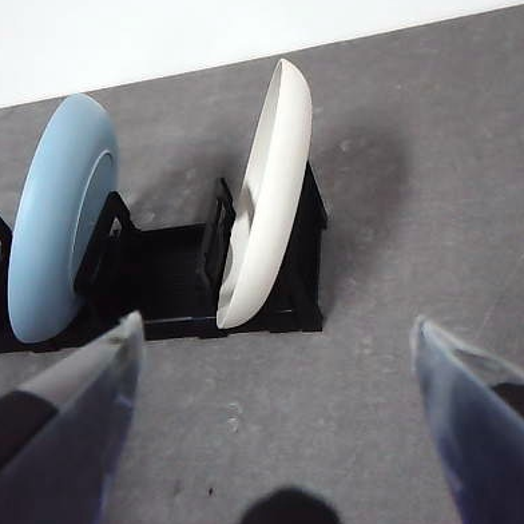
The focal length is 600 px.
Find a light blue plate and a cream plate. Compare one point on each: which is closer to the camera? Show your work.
Light blue plate: pixel (63, 214), depth ~ 40.5 cm
Cream plate: pixel (268, 186), depth ~ 35.1 cm
Depths: 35.1 < 40.5
Closer to the camera: cream plate
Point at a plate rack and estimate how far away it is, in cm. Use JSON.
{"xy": [165, 281], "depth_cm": 54.0}
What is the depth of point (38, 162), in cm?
39.0
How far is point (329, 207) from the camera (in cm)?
55.1
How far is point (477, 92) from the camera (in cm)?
59.8
